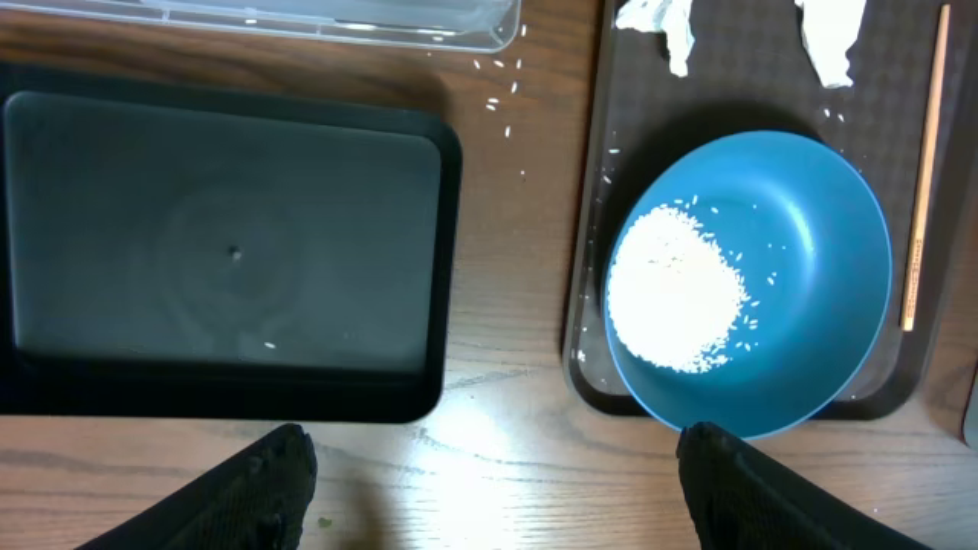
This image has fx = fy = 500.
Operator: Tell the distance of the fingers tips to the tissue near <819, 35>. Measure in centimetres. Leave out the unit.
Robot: 38.5
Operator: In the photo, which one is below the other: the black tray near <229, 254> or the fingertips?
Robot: the fingertips
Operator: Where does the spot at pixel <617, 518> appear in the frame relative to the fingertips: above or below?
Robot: below
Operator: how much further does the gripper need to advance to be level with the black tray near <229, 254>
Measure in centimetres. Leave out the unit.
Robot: 20.7
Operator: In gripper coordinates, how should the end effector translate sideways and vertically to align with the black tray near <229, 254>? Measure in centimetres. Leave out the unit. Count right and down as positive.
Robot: -16.2, 4.9
